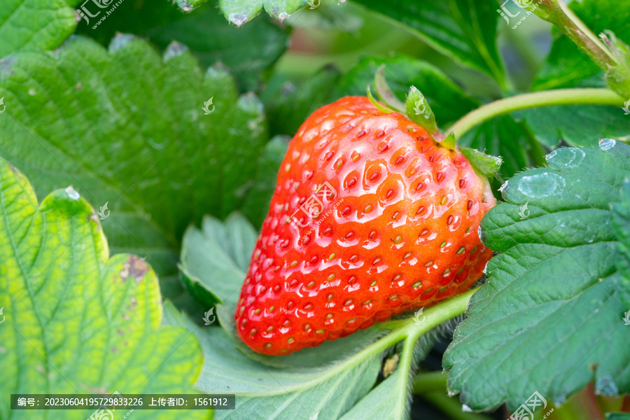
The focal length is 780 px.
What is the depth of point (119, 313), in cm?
11.1
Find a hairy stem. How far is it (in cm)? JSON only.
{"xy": [533, 103], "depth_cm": 12.7}
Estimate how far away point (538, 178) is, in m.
0.115
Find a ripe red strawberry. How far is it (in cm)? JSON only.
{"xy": [360, 229], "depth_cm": 11.8}
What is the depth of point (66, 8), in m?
0.133
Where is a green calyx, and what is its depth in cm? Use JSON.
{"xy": [426, 120], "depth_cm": 11.9}
